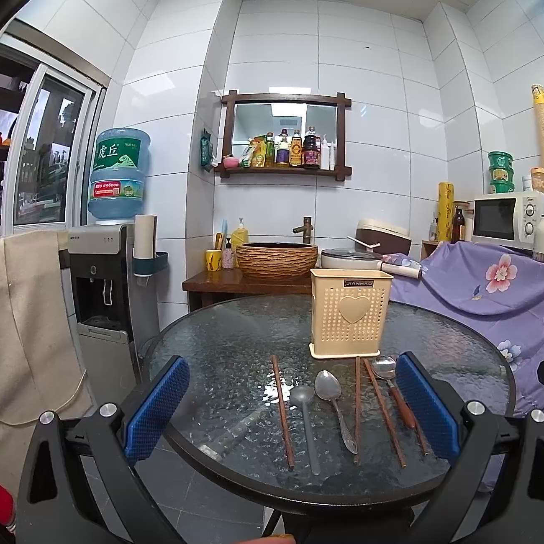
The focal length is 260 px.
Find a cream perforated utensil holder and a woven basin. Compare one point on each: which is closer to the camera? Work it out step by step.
Cream perforated utensil holder: pixel (350, 314), depth ≈ 44.1 cm
Woven basin: pixel (276, 260), depth ≈ 105.6 cm
Depths: 44.1 < 105.6
Answer: cream perforated utensil holder
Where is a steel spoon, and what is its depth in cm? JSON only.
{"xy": [327, 385], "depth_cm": 34.7}
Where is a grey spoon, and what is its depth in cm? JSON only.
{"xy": [306, 423], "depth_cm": 28.7}
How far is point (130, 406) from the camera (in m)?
0.071
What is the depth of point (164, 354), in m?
0.435
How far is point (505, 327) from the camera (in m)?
0.641
